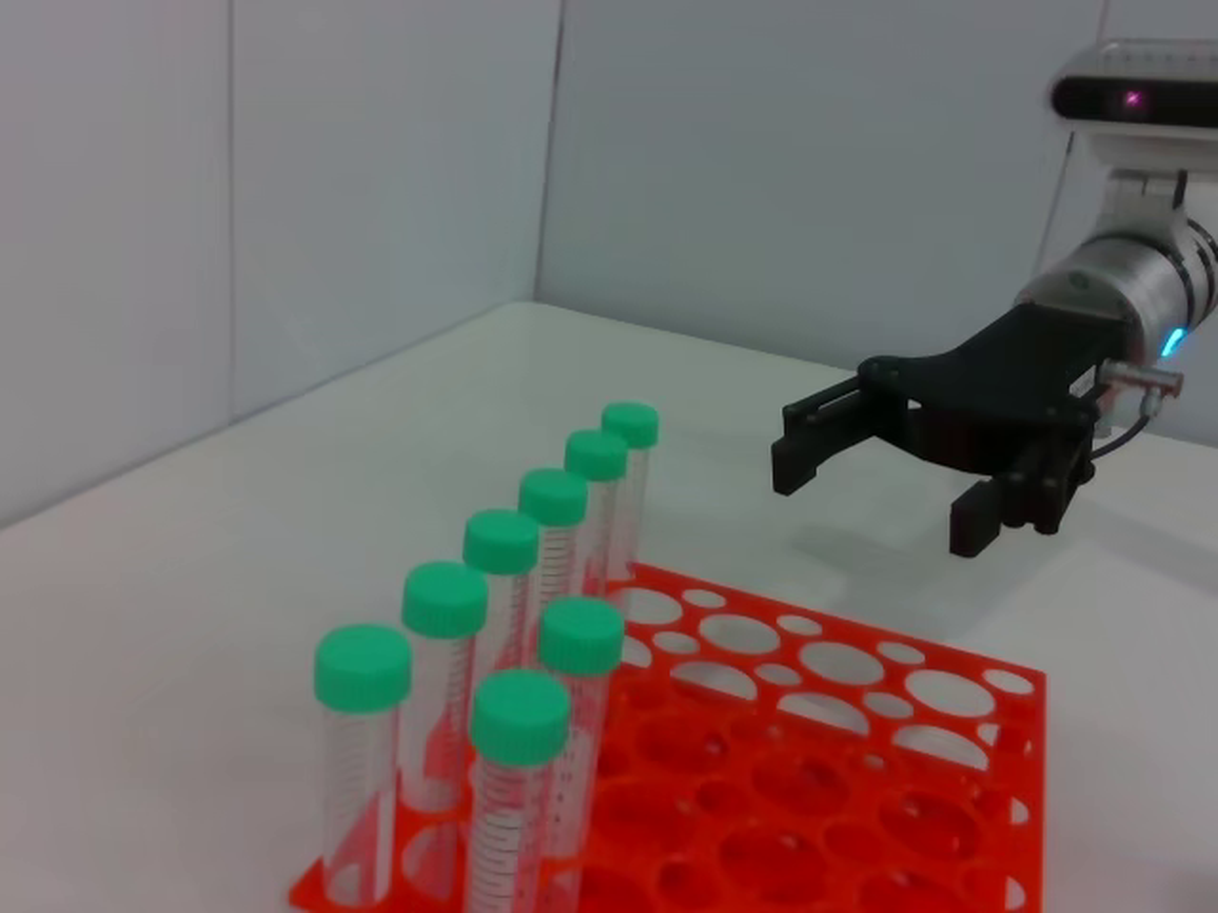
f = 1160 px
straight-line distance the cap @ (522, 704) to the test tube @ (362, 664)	4 cm
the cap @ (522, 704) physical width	2 cm
